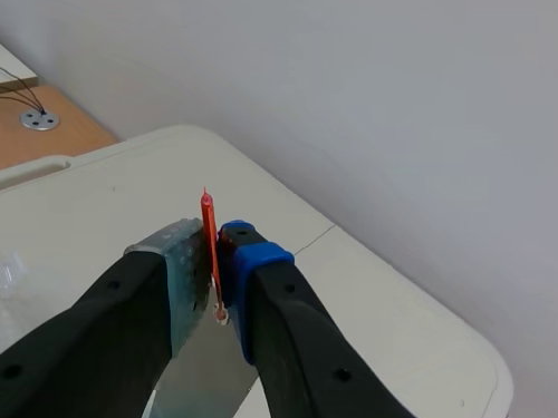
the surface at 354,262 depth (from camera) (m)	0.56
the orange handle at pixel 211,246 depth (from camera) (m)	0.12
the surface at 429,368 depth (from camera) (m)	0.48
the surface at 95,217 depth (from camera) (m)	0.47
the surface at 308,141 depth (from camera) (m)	0.66
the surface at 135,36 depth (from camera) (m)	0.78
